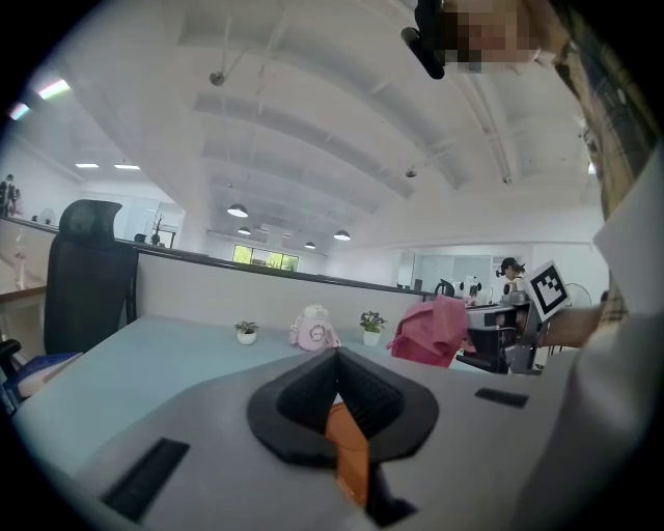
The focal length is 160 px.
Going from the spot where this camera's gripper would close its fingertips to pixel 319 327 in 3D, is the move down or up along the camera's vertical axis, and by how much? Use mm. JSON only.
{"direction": "down", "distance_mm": 153}

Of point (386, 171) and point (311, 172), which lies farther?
point (311, 172)

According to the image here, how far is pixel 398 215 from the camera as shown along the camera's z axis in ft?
13.606

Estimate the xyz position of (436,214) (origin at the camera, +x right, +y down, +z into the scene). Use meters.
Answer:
(2.501, -1.273, 3.286)

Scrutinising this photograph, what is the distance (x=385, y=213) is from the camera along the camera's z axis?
178.83 inches

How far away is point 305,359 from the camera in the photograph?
0.094 m

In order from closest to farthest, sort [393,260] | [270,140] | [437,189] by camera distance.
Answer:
[270,140] < [437,189] < [393,260]

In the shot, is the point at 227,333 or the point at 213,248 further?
the point at 213,248

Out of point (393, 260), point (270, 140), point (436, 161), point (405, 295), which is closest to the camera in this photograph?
point (405, 295)

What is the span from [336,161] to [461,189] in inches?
118.04

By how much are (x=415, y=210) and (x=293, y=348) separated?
14.378 ft

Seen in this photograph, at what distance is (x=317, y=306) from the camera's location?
1.757 feet

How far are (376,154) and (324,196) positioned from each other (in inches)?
80.13

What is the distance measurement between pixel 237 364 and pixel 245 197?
18.349 ft

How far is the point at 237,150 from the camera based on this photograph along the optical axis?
287.9 centimetres

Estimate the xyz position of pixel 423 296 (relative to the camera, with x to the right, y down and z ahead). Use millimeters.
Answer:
(775, 253, 1215)

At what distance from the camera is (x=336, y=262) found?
5559 millimetres

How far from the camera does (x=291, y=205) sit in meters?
4.952

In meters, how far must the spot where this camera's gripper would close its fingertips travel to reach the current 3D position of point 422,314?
0.178

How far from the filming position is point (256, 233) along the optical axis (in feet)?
17.746

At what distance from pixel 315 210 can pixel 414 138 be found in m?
3.719

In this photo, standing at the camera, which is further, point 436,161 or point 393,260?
point 393,260

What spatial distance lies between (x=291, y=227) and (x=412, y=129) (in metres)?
4.738

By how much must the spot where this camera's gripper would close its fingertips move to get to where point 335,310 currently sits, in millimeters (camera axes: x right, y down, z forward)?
(5, 175, 678)

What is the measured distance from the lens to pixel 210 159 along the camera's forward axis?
9.702 ft

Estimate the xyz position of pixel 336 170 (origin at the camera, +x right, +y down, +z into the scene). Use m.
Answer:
(0.089, -2.389, 3.523)

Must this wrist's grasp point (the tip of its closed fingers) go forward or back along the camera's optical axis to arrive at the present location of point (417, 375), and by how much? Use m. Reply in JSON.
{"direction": "back", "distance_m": 0.049}
